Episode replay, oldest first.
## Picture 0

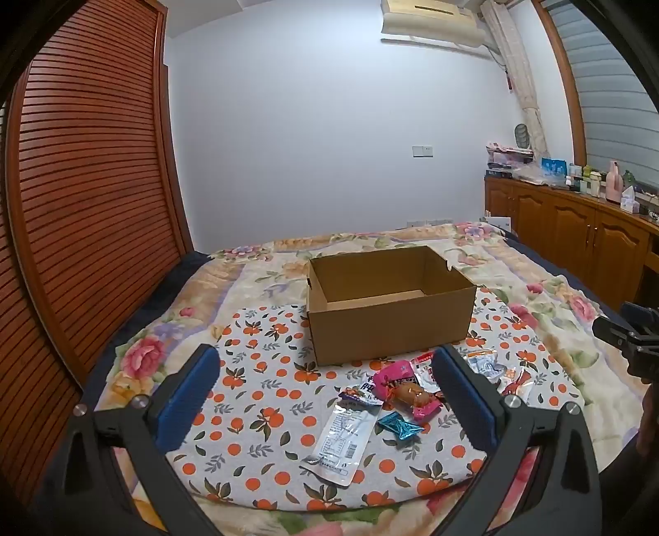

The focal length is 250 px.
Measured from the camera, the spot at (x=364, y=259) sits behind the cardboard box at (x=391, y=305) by 8.7 inches.
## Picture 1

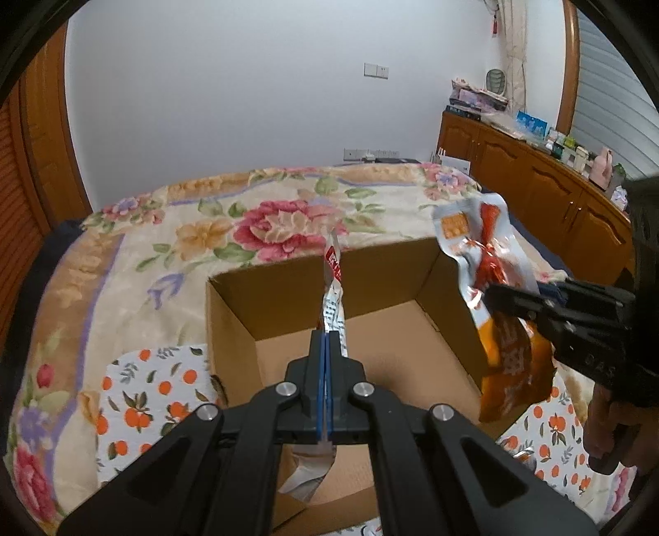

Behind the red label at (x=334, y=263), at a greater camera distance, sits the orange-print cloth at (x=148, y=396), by 3.3 inches.
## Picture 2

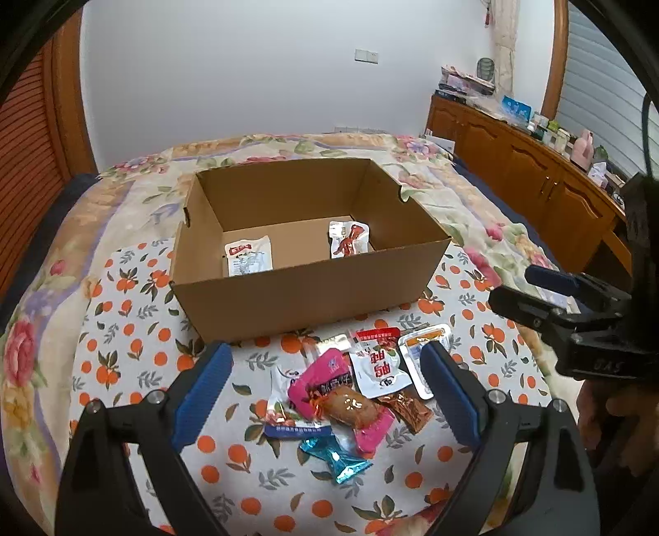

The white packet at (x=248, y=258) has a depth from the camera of 15.0 inches.
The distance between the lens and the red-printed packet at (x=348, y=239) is 16.7 inches.
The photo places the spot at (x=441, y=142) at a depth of 60.6 inches.
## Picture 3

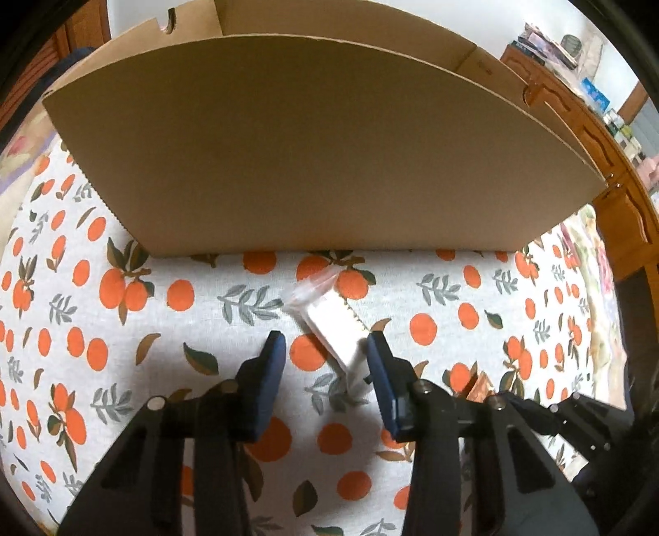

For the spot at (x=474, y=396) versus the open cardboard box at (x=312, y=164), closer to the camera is the open cardboard box at (x=312, y=164).
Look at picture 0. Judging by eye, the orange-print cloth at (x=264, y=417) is 13.7 inches from the camera.
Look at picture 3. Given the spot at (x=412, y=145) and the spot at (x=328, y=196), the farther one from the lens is the spot at (x=328, y=196).
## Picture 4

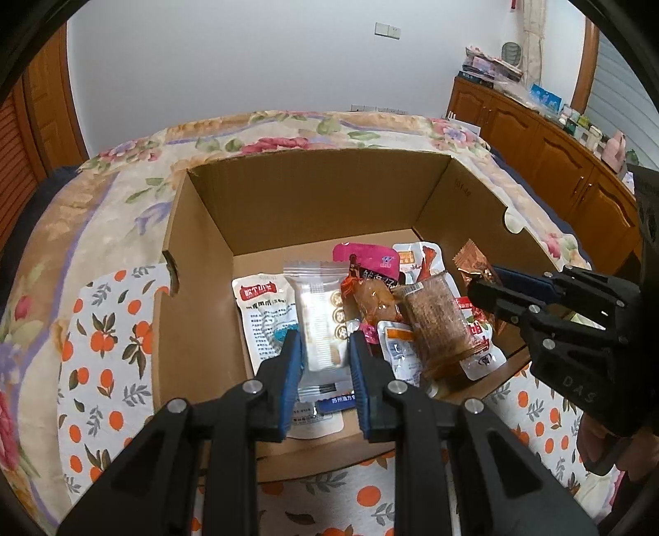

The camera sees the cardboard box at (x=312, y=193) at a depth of 10.4 inches.
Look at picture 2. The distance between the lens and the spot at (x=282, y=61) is 45.7 inches.
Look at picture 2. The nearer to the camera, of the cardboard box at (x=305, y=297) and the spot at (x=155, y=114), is the cardboard box at (x=305, y=297).
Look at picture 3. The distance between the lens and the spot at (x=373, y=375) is 4.1 inches.
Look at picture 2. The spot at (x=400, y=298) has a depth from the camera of 13.4 inches.
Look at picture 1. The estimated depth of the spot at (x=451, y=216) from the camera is 6.5 inches.
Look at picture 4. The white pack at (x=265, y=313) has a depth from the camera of 9.4 inches.
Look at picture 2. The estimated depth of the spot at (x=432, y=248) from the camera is 10.9 inches.
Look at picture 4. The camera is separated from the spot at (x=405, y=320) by 9.1 inches.
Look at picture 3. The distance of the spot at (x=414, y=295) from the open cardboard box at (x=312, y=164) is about 4.4 inches.
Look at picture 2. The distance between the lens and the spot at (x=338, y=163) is 16.3 inches.
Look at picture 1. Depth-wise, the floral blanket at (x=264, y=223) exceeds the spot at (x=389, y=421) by 20.6 inches.
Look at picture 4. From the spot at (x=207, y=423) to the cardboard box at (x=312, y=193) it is 9.5 inches.
